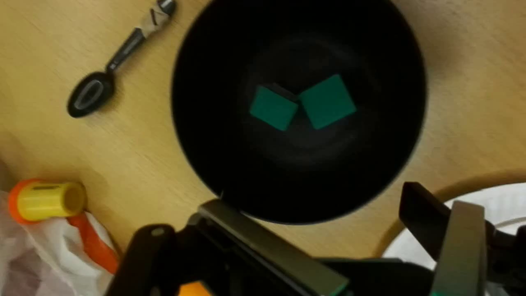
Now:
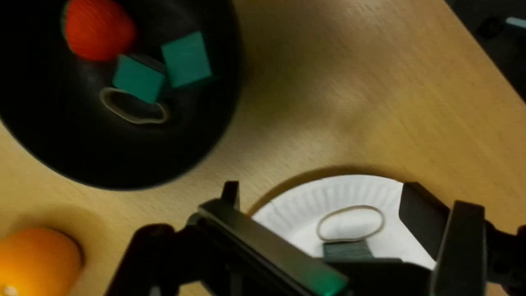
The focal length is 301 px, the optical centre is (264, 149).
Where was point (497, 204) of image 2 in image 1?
out of view
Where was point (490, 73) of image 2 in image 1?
out of view
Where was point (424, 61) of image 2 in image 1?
out of view
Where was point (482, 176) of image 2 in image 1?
out of view
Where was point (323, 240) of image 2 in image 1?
hidden
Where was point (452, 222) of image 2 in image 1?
on the gripper
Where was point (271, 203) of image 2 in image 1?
hidden
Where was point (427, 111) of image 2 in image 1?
out of view
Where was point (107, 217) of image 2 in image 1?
hidden
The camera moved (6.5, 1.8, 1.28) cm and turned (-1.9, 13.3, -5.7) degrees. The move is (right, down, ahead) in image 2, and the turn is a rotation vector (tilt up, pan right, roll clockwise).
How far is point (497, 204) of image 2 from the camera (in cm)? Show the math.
In image 1: out of view, so can't triangulate
Depth by eye ≈ 26.1 cm
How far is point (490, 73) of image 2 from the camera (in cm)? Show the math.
In image 1: out of view, so can't triangulate
Depth by eye ≈ 23.3 cm
